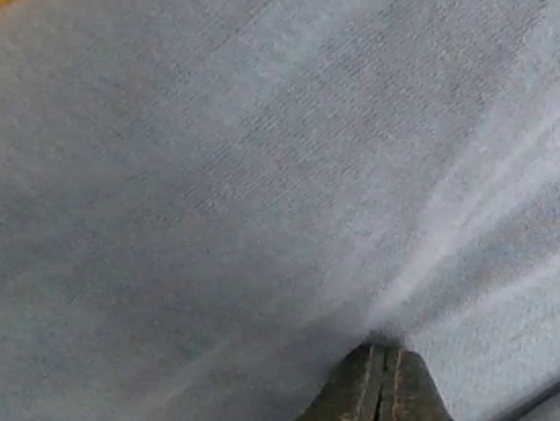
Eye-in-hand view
(1) Less than 20 centimetres from the camera: is that where the point at (74, 107) is? (Y/N)
Solution: Y.
(2) Less than 18 centimetres from the camera: is that where the point at (287, 5) is? (Y/N)
Solution: Y.
(3) Less than 20 centimetres from the camera: is that where the point at (395, 119) is? (Y/N)
Solution: Y.
(4) Less than 6 centimetres from the camera: is that where the point at (103, 76) is? (Y/N)
Solution: N.
(5) Less than 5 centimetres from the camera: is that where the point at (317, 23) is? (Y/N)
Solution: N.
(6) Less than 9 centimetres from the camera: is that where the point at (438, 278) is? (Y/N)
Solution: N.
(7) The point at (152, 150) — depth (cm)?
Solution: 12
(8) how far is the point at (395, 119) from the point at (152, 150) in real life
Use cm.
Solution: 3
